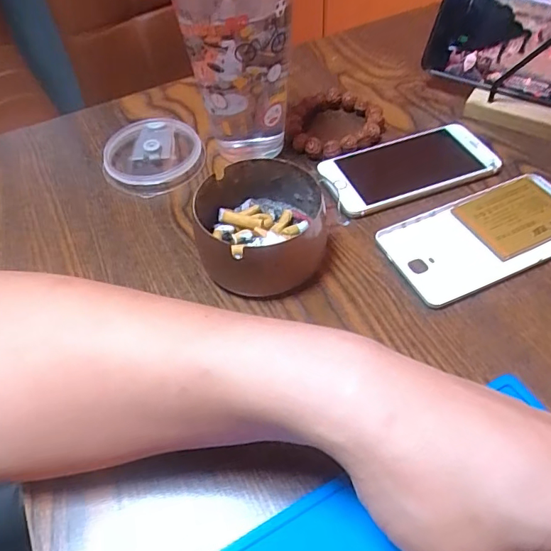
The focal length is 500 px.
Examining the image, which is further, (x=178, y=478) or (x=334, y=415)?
(x=178, y=478)

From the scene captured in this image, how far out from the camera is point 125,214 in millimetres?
390

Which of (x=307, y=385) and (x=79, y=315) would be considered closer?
(x=307, y=385)

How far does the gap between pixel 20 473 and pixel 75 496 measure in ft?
0.110

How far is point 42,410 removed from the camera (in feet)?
0.693

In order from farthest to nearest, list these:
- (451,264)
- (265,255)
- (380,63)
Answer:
1. (380,63)
2. (451,264)
3. (265,255)

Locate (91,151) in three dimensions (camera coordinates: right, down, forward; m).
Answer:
(-0.163, -0.109, 0.440)

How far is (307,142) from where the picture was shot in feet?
1.334

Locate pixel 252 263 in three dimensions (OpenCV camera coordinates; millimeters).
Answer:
(-14, -7, 300)

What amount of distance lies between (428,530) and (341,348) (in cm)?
6.8

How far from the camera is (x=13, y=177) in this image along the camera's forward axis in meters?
0.422

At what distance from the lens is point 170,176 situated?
401mm

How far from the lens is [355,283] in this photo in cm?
33.1

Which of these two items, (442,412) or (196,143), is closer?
(442,412)

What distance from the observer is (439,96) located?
1.524 feet

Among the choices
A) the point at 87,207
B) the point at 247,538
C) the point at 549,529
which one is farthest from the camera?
the point at 87,207

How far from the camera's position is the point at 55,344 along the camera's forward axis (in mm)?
212

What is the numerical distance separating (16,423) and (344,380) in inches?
5.57

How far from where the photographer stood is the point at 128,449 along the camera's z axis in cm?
22.4

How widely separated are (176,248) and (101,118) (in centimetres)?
19.8

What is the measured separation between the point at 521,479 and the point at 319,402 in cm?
7.1

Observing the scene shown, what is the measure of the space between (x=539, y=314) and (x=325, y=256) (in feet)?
0.454

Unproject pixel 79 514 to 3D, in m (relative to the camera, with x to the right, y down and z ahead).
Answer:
(-0.099, 0.120, 0.251)
